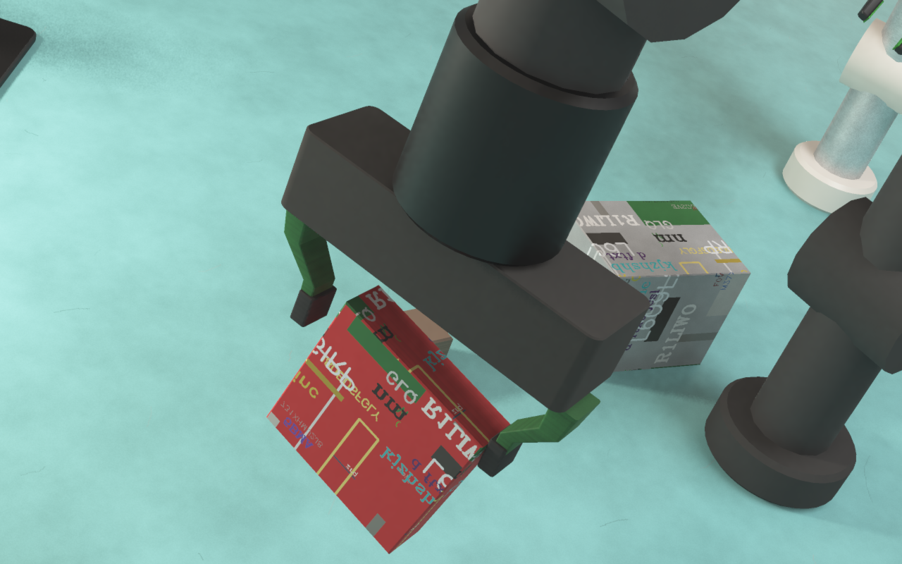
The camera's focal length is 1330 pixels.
1. Tell me the distance from the viewpoint to the box near (385,418).
58.7 centimetres
2. From this vantage point, how far off is point (857,413)?
107.0 centimetres
3. is point (878,69) more distant from the lens than point (369,342)
yes
4. Which is closer: point (75,44), point (689,76)?
point (75,44)
